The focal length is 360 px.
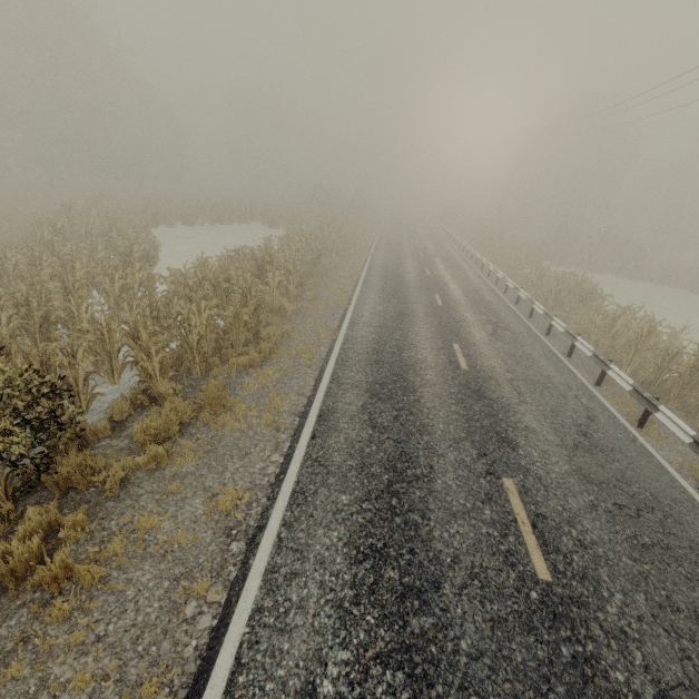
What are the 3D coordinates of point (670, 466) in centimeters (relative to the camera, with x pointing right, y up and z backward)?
(650, -238, -724)

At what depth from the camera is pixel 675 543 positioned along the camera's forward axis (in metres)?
5.43

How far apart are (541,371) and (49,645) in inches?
446

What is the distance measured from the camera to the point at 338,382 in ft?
28.3

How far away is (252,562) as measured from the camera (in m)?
4.48

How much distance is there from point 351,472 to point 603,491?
4428mm

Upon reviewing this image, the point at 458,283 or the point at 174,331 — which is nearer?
the point at 174,331

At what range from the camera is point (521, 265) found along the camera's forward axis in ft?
73.6

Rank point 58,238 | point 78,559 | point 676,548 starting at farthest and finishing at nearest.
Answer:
point 58,238 > point 676,548 > point 78,559

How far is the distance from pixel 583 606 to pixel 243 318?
847 centimetres

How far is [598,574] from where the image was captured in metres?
4.75

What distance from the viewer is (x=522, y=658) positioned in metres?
3.77

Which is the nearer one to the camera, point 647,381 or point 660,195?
point 647,381

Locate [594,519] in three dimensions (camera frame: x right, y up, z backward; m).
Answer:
(3.85, -2.67, -5.61)

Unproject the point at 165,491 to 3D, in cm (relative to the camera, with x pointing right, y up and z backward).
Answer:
(-283, -217, -545)

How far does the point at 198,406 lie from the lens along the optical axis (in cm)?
742

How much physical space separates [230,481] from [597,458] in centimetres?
693

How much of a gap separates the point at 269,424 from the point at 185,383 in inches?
96.1

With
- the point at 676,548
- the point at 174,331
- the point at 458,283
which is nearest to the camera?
the point at 676,548

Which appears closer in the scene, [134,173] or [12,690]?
[12,690]

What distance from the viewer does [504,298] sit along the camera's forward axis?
58.8 ft

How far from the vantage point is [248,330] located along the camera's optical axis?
405 inches
